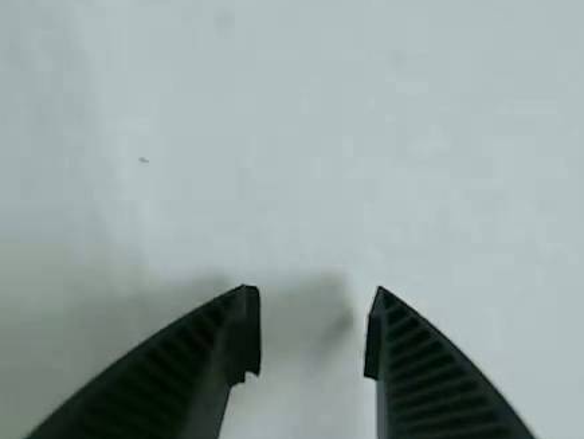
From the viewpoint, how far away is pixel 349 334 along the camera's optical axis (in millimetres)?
134

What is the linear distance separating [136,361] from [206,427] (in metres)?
0.02

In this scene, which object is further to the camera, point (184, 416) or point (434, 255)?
point (434, 255)

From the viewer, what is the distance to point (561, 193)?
14.3 cm

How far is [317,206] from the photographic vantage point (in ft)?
0.42

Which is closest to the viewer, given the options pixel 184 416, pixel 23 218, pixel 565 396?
pixel 184 416

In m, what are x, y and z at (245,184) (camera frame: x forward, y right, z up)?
(0.125, -0.010, 0.007)

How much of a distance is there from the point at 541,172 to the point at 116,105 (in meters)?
0.10

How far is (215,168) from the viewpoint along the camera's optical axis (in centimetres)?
12.4

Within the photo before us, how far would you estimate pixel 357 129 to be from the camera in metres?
0.13

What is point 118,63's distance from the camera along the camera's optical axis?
0.386ft

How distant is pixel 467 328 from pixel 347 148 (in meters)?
0.05

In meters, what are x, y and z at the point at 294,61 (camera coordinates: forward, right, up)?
(0.125, 0.001, 0.033)

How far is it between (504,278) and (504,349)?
1.7cm

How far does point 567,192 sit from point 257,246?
73 millimetres

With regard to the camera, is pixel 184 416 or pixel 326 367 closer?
pixel 184 416

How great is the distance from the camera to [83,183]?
0.388 feet

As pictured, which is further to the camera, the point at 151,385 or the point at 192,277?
the point at 192,277

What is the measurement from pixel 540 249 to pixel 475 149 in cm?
2.8

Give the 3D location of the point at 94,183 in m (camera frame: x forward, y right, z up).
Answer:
(0.119, -0.039, 0.007)

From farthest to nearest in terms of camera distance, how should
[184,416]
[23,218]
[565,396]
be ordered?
[565,396] > [23,218] > [184,416]

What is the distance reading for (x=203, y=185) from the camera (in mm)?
124

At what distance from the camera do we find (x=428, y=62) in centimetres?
13.2
